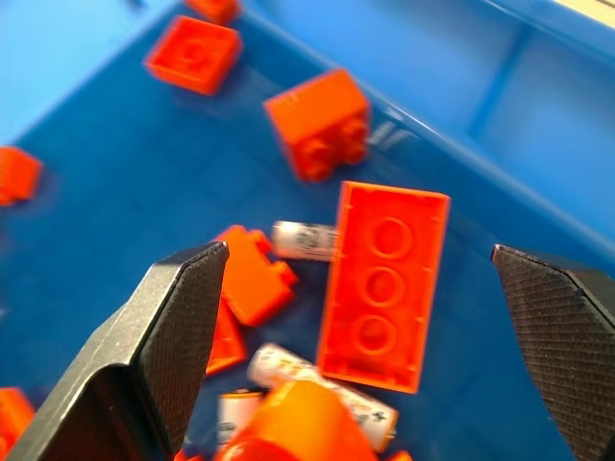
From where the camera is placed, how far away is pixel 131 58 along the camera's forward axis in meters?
0.179

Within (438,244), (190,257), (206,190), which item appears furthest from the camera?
(206,190)

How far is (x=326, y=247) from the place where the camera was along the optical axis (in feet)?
0.429

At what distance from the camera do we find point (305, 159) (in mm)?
140

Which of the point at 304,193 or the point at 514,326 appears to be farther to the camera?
the point at 304,193

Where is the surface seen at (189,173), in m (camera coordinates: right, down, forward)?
(-0.047, -0.024, 0.156)

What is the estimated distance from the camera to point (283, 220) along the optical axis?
0.145 m

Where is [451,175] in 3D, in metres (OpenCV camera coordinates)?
(0.053, -0.020, 0.137)

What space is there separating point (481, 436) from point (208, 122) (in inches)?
5.97

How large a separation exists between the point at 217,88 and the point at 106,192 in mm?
67

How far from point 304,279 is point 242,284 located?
22 mm

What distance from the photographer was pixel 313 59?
163mm

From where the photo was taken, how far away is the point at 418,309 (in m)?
0.116

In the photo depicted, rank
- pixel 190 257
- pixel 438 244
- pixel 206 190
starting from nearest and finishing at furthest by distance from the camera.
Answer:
1. pixel 190 257
2. pixel 438 244
3. pixel 206 190

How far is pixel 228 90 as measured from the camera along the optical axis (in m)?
0.167

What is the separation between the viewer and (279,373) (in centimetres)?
11.8

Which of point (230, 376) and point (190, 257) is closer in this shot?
point (190, 257)

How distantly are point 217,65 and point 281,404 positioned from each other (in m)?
0.140

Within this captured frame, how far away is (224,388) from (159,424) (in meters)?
0.065

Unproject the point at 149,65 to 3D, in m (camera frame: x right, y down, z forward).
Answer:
(-0.069, -0.074, 0.168)

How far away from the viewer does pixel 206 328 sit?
0.085 meters

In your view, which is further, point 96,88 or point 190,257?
point 96,88

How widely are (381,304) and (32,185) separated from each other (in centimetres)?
15.7
